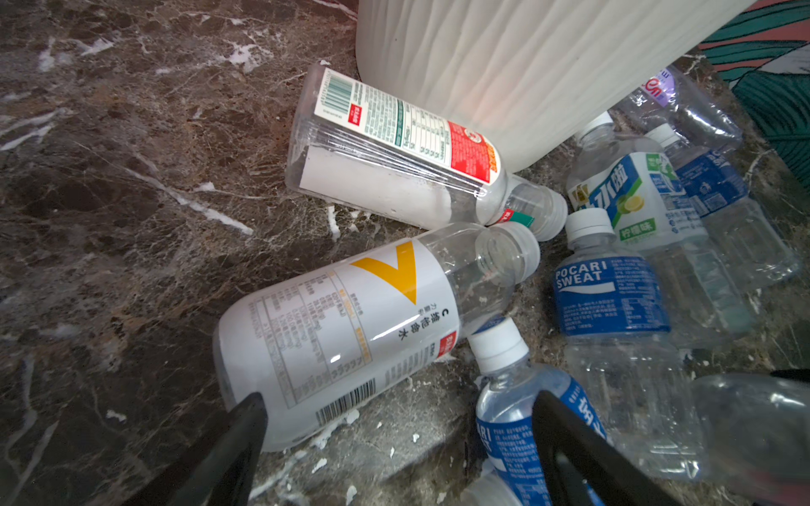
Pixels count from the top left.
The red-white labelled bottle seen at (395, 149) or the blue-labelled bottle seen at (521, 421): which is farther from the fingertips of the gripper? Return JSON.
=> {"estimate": "red-white labelled bottle"}
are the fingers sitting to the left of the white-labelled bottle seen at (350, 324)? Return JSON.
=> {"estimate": false}
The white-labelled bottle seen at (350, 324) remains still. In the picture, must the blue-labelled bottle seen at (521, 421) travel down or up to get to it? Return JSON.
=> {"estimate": "up"}
